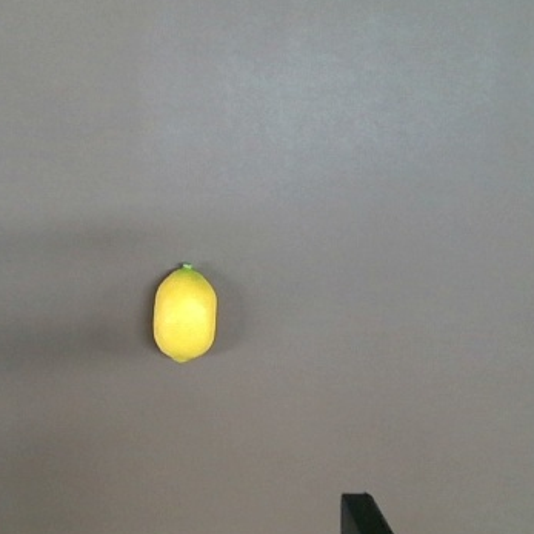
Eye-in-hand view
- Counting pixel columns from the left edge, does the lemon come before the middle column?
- Yes
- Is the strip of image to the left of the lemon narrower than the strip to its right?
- Yes
